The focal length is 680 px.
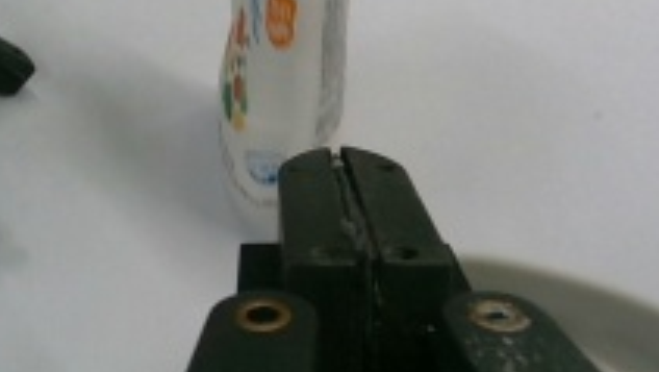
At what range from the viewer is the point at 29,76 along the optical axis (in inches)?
12.03

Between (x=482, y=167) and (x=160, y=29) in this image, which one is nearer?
(x=482, y=167)

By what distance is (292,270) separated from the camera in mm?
79

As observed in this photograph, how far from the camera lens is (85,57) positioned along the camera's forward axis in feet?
1.091

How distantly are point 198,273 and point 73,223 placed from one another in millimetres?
58

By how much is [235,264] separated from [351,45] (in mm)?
141

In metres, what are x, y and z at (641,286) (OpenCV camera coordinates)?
(0.118, 0.038, 0.268)

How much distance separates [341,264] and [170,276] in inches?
7.52

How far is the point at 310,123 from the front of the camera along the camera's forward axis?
22.0 centimetres

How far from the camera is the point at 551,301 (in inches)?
10.33

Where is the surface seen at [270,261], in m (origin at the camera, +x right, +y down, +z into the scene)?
(-0.008, 0.010, 0.092)

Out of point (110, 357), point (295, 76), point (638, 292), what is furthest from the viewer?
point (638, 292)

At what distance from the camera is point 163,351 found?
239 mm

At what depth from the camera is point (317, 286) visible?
79 millimetres

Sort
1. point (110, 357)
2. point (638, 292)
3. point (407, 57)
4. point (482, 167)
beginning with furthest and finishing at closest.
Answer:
1. point (407, 57)
2. point (482, 167)
3. point (638, 292)
4. point (110, 357)

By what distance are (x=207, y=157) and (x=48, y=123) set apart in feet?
0.256

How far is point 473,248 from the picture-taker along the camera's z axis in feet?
0.899

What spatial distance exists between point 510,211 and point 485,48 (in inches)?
4.03

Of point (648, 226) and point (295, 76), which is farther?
point (648, 226)

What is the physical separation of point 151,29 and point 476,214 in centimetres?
19.0

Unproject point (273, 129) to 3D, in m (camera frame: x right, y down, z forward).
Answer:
(-0.019, -0.018, 0.221)

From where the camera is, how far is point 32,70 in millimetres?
305
